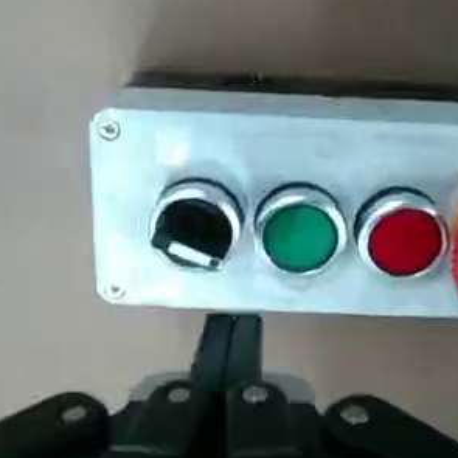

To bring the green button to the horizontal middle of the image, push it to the left.
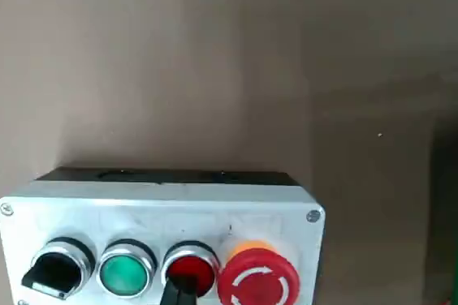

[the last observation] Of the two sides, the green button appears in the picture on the left.
